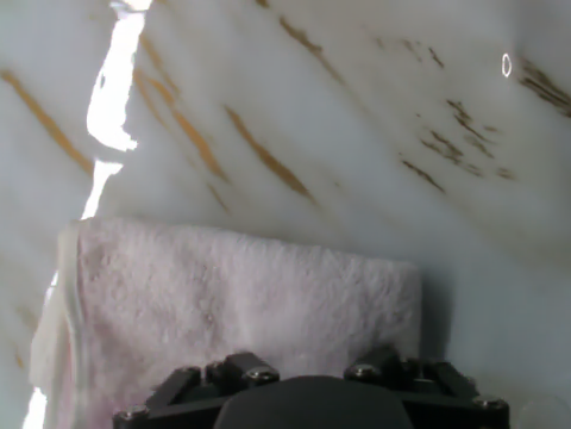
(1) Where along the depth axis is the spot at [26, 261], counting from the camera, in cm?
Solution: Roughly 32 cm.
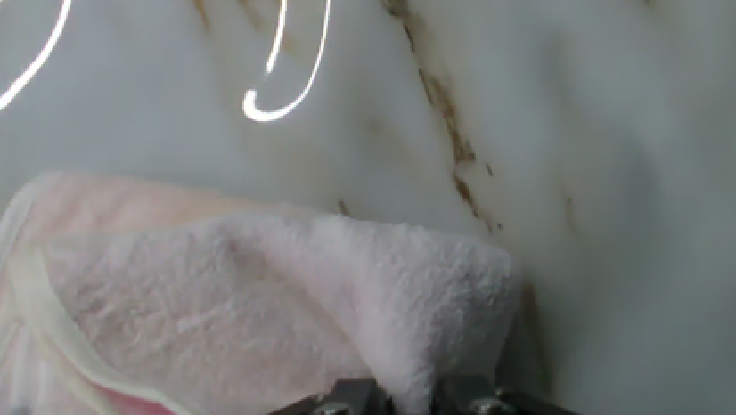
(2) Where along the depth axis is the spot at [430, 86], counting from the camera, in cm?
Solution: Roughly 31 cm.
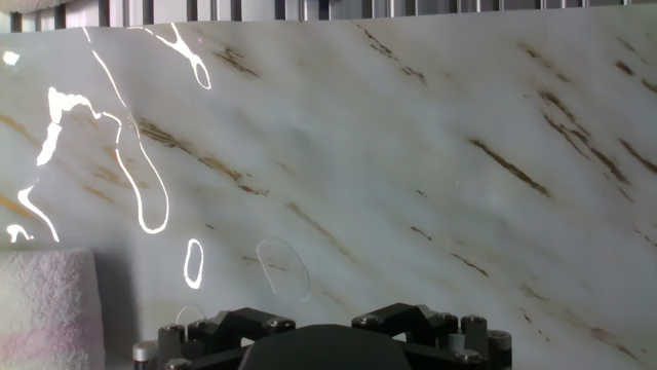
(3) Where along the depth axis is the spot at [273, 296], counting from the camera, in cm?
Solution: Roughly 42 cm.
